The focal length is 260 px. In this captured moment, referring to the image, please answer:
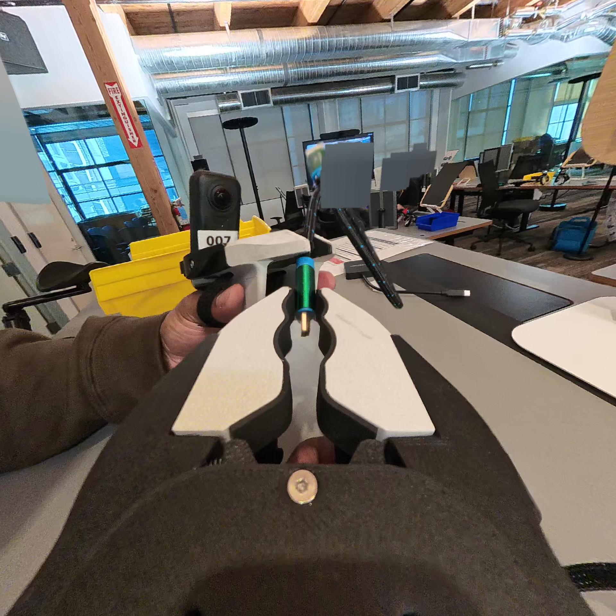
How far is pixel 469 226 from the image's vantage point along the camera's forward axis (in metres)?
2.236

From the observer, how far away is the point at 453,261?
45.7cm

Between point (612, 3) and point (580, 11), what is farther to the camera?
point (580, 11)

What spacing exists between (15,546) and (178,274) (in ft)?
1.096

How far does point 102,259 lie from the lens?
402.7cm

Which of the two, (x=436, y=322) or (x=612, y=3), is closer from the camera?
(x=436, y=322)

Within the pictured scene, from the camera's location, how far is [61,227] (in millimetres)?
3091

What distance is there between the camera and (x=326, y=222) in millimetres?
1939

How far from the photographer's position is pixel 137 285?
1.347 feet

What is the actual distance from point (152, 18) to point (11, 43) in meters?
1.935

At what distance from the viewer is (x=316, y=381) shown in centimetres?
25.4

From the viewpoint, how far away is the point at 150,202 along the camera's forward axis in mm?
2543

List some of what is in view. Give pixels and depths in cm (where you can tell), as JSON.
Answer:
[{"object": "dark mat", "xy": [483, 293], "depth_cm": 35.0}, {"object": "yellow bin", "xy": [143, 283], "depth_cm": 41.2}, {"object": "small black hub", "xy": [360, 268]}]

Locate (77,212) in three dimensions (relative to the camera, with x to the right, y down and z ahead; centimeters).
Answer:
(-362.8, -149.9, 407.3)

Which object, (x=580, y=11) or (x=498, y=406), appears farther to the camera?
(x=580, y=11)

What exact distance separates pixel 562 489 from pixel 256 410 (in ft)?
0.634

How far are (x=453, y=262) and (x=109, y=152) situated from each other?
573.9 cm

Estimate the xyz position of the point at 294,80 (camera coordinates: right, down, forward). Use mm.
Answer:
(-232, -3962, 4498)
